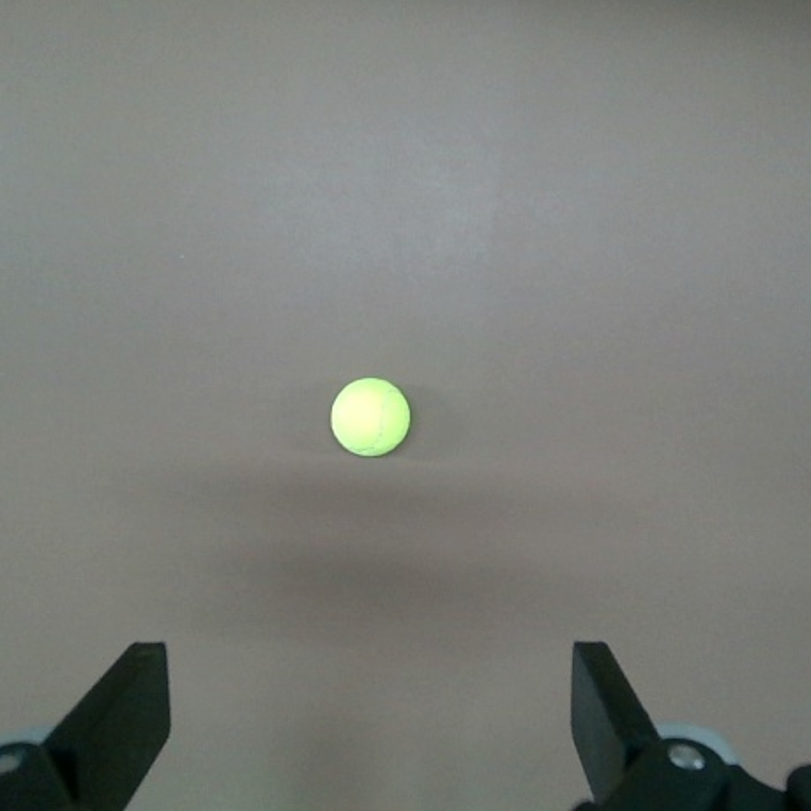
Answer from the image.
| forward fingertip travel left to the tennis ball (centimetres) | 40 |
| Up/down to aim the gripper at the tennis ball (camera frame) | up |
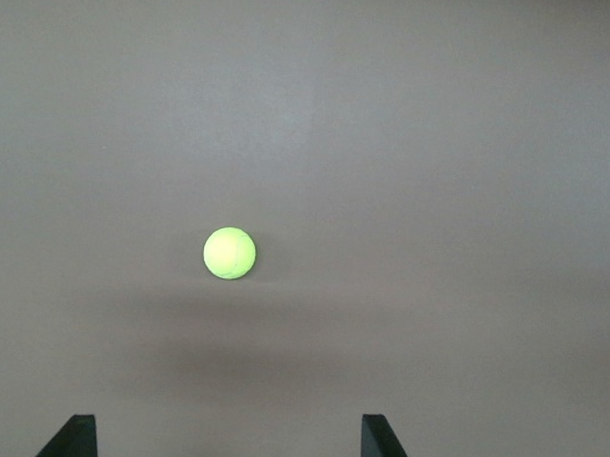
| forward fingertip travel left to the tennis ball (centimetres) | 40 |
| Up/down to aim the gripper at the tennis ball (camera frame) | up |
